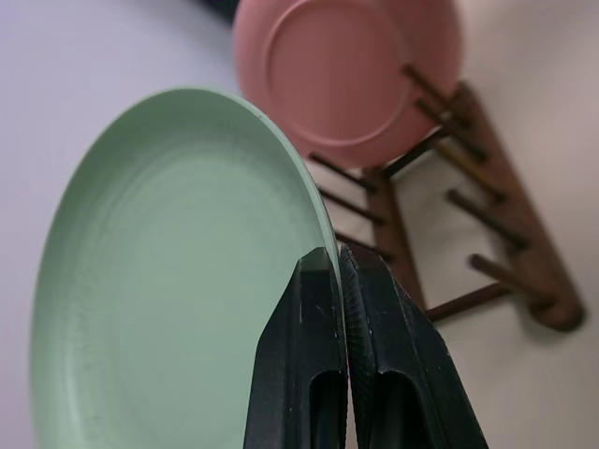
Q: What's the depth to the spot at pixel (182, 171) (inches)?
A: 6.3 in.
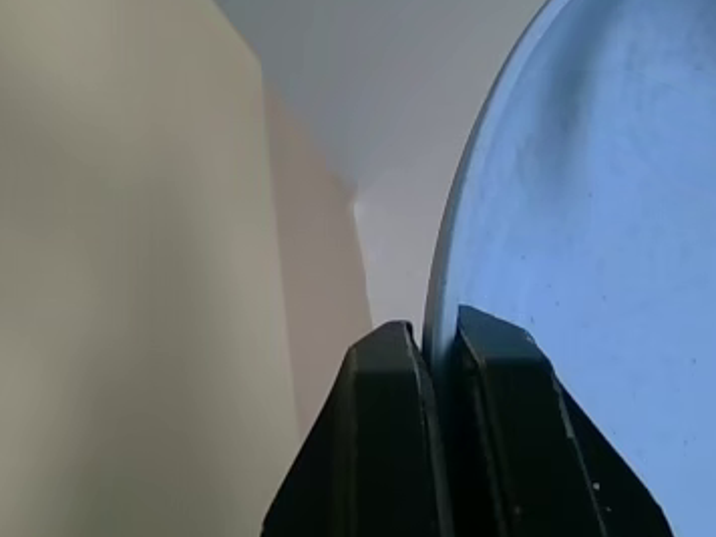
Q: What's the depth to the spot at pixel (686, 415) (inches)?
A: 5.0 in.
